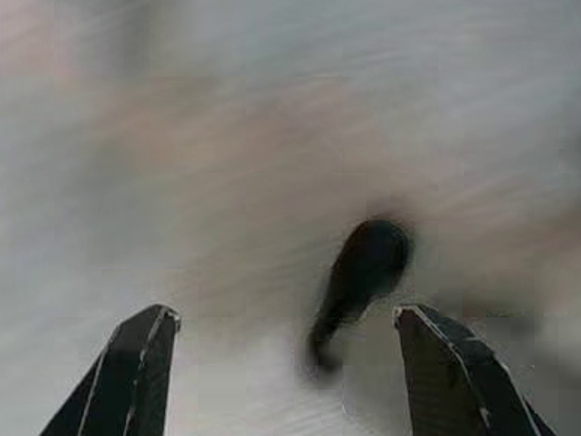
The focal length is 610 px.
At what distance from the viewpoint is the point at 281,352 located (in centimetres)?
60.2

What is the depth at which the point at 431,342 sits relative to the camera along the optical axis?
0.098m

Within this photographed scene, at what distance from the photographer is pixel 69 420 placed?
0.075 metres

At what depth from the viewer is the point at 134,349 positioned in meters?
0.087

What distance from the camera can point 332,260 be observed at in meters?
0.619

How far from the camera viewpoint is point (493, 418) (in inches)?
3.04

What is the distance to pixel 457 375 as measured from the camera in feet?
0.283

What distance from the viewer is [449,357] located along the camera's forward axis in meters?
0.090
